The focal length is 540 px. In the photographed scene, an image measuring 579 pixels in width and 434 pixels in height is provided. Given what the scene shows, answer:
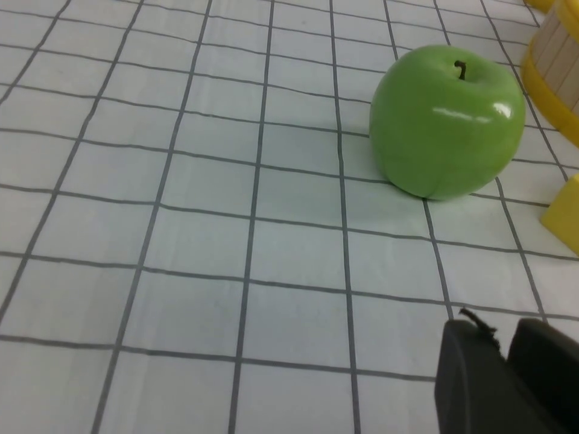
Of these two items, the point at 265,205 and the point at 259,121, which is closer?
the point at 265,205

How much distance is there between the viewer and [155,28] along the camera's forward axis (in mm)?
385

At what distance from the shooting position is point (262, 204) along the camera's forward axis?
28.6 centimetres

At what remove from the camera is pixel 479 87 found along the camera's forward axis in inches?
10.48

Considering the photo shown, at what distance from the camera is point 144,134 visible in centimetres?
30.7

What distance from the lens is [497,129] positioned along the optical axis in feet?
0.876

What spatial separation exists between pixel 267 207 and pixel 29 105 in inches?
5.80

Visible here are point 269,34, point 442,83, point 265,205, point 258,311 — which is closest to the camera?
point 258,311

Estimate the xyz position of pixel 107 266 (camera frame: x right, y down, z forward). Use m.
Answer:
(-0.082, 0.022, 0.244)

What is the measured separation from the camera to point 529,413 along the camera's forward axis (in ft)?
0.277

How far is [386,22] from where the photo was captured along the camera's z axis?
45.4 cm

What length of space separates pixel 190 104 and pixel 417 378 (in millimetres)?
205

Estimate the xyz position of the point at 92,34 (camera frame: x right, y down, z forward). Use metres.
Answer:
(-0.131, -0.122, 0.365)

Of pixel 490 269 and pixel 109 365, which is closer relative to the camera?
pixel 109 365

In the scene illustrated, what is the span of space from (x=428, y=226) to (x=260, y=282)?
0.103m

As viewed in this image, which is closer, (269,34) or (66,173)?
(66,173)

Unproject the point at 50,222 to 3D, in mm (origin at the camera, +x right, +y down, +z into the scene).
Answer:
(-111, 3, 254)

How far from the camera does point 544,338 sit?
10.5 centimetres

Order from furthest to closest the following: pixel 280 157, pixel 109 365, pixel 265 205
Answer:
pixel 280 157 > pixel 265 205 > pixel 109 365

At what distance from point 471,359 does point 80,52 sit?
0.328 m

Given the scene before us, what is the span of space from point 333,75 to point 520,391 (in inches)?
12.65

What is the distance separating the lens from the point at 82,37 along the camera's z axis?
1.184 feet

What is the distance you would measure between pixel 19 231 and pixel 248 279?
107mm
